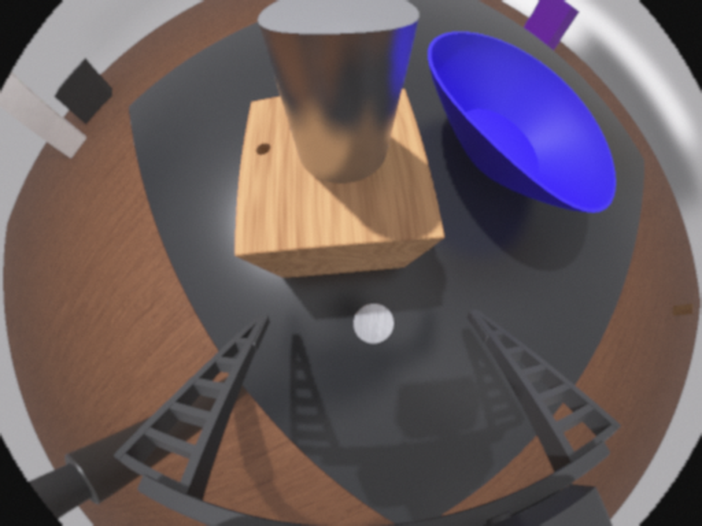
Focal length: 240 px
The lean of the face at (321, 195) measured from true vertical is 90 degrees.
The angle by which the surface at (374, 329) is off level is 0 degrees.
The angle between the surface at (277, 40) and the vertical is 0 degrees.
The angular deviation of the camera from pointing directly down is 10 degrees.
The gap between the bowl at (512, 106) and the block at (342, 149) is 2.3 centimetres.
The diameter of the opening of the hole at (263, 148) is 0.7 centimetres.
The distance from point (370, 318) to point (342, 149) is 10.4 centimetres.
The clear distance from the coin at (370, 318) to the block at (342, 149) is 2.1 centimetres.
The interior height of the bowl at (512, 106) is 6.2 centimetres.
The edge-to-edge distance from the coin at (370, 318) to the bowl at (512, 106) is 10.7 centimetres.
